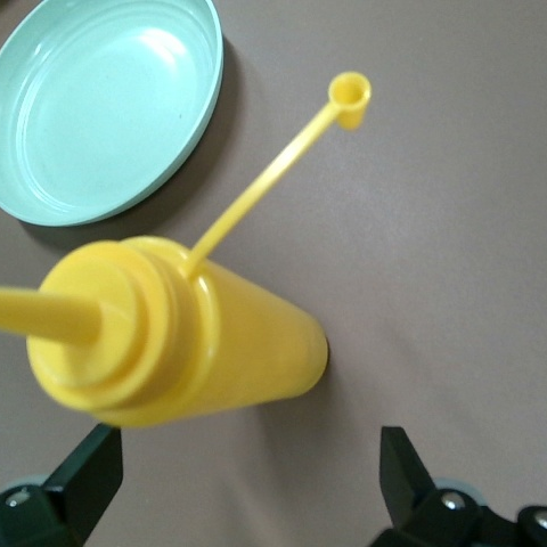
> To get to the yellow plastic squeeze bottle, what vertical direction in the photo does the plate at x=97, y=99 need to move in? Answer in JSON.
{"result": "down"}
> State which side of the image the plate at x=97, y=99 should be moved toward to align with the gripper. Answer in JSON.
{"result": "right"}
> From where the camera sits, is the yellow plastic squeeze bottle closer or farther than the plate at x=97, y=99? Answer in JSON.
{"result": "closer"}
